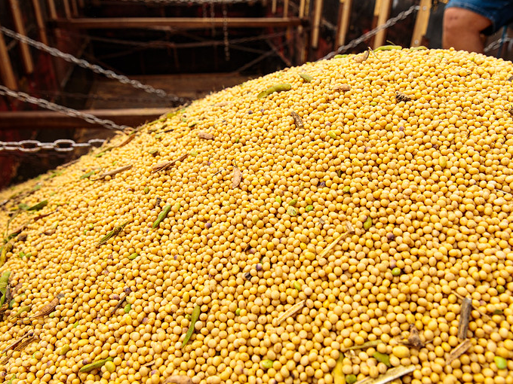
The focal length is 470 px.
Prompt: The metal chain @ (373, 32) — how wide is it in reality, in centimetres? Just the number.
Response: 3.0

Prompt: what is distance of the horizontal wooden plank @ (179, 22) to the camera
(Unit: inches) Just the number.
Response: 140.8

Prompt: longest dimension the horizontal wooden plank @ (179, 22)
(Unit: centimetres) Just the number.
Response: 194.5

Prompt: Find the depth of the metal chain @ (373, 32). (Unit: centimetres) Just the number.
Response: 247.7

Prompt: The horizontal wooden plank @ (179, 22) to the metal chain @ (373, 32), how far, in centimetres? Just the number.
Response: 169.2

